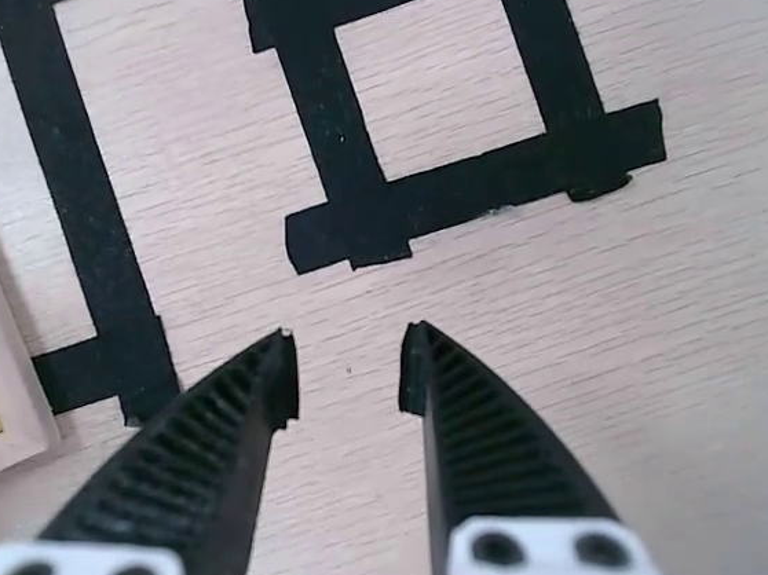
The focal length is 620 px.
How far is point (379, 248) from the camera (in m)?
0.187
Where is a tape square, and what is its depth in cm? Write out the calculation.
Pixel: (445, 84)
Edges: (360, 105), (518, 53)
Span in the image = √((518 - 360)² + (105 - 53)²) = 166 px
Actual span ≈ 5.0 cm
Distance = focal length · actual span / span in the image = 620 · 5.0 / 166 = 18.7 cm
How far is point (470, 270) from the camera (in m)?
0.186
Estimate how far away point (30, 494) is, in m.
0.188
